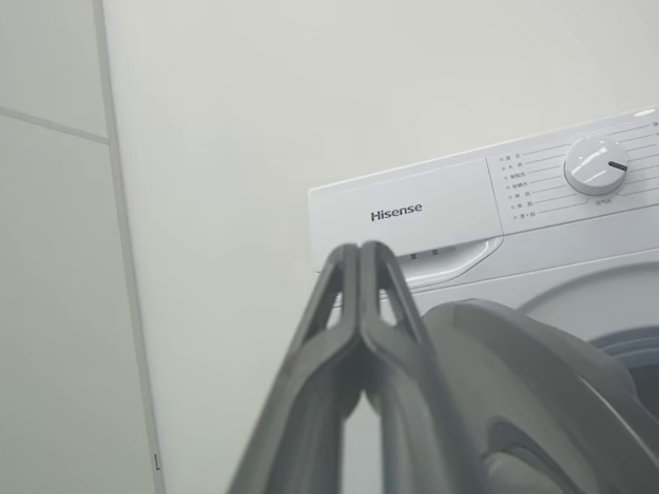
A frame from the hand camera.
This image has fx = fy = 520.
Of the two, the spot at (495,165) and the spot at (286,22), which is closest to the camera?
A) the spot at (286,22)
B) the spot at (495,165)
Answer: B
Taking 29 in as the threshold, is the spot at (192,459) beyond it from the camera?
A) No
B) Yes
Answer: B
Distance of the spot at (466,238) from the lens?
A) 11.3 in
B) 6.4 in
C) 3.6 in
D) 19.9 in
Answer: D
Is the spot at (417,201) more distant from the camera than 10 in?
A) No
B) Yes
Answer: B
Does the spot at (553,68) or the spot at (104,114) sit farther from the camera?
A) the spot at (553,68)
B) the spot at (104,114)
Answer: B
How far are the spot at (495,165) and the spot at (417,201) from each other?
A) 1.9 in
B) 3.5 in
C) 0.6 in
D) 1.1 in
Answer: B
